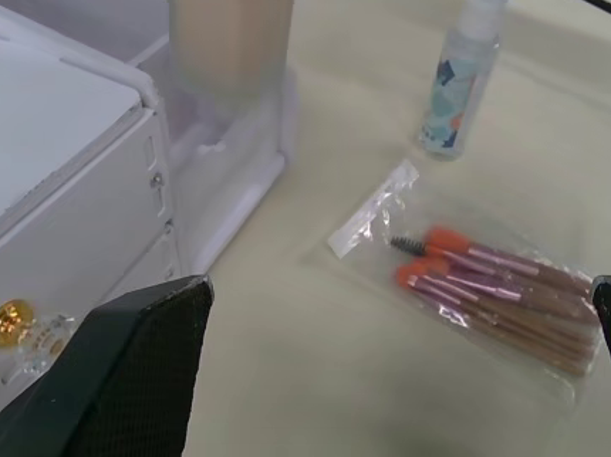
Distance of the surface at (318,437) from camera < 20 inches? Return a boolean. True
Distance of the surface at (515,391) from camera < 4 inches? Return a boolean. False
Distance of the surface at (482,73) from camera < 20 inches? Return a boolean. True
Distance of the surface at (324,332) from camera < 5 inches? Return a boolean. False
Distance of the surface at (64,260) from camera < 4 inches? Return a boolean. False
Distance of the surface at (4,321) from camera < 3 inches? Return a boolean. False
